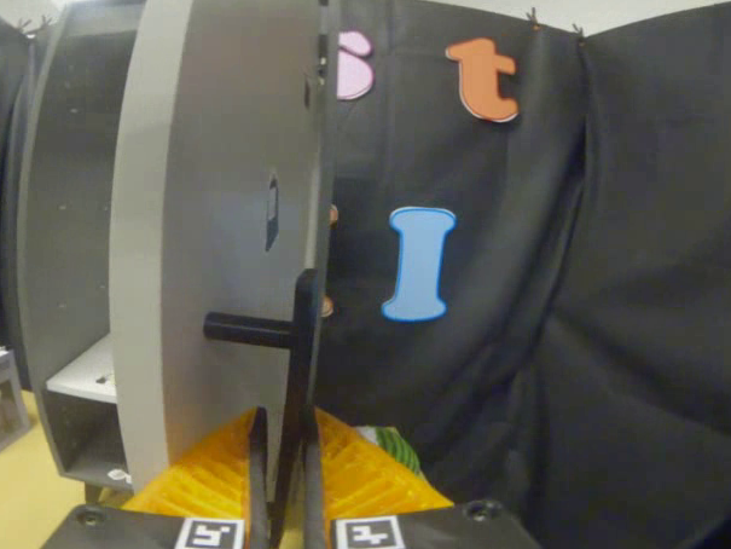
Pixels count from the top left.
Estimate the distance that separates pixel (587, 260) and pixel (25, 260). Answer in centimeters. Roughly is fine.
110 centimeters
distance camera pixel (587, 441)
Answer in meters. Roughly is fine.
0.80 meters
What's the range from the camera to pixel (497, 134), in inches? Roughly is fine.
35 inches
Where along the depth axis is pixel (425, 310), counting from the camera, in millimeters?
947 millimeters
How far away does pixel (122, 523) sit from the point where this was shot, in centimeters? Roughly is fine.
6 centimeters
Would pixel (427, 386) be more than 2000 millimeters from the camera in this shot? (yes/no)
No
